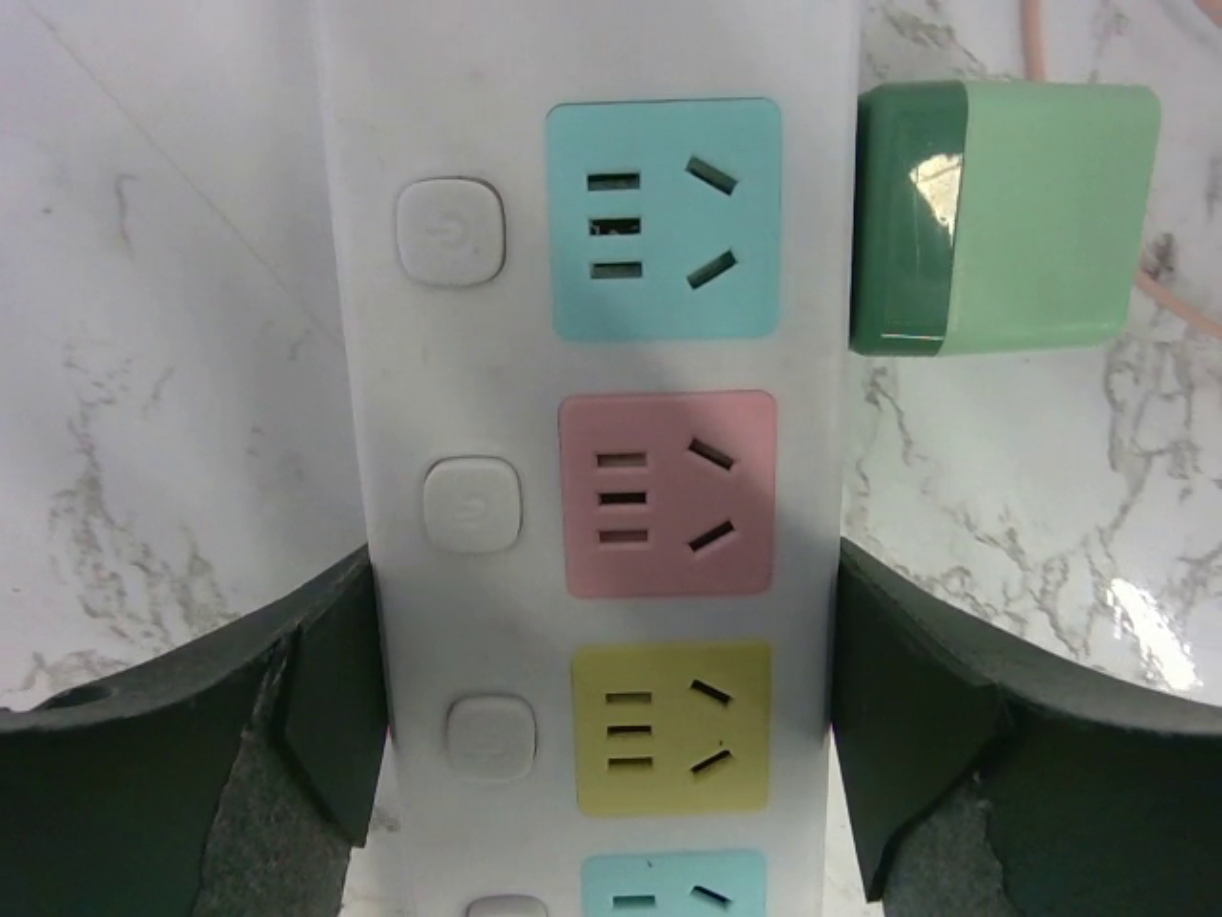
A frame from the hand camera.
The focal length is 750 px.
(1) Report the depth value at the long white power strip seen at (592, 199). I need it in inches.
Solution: 4.3 in
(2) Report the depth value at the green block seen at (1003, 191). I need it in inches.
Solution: 4.4 in
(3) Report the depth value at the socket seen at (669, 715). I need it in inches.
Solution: 4.9 in
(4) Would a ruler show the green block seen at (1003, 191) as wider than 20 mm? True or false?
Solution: True
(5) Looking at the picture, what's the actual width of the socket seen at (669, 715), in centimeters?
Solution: 3.3 cm
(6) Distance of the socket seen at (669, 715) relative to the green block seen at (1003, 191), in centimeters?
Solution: 9.8 cm
